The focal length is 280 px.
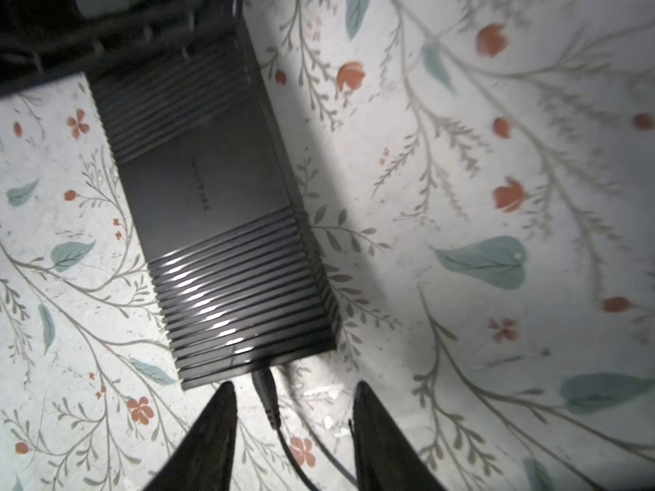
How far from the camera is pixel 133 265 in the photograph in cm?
13.3

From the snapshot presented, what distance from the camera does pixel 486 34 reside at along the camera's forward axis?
4.40 inches

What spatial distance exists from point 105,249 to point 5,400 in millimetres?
118

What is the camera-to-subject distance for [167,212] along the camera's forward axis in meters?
0.104

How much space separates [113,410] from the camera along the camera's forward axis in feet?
0.459

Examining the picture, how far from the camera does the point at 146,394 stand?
13.7cm

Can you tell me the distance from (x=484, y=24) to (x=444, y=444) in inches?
6.27

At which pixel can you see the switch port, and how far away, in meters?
(260,368), 0.102 meters

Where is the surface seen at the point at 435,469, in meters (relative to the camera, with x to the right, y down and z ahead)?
(0.045, 0.089, 0.126)

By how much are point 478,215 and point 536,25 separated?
0.068 meters

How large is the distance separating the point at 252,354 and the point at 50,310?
13.4 cm

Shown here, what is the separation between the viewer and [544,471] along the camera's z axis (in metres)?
0.122

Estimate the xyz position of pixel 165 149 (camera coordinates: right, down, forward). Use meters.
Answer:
(-0.065, -0.036, 0.103)

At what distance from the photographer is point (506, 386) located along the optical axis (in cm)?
12.1

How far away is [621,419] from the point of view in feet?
0.388

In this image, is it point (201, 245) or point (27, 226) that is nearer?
point (201, 245)

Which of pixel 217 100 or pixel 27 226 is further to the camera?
pixel 27 226

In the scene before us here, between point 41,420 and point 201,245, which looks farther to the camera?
point 41,420
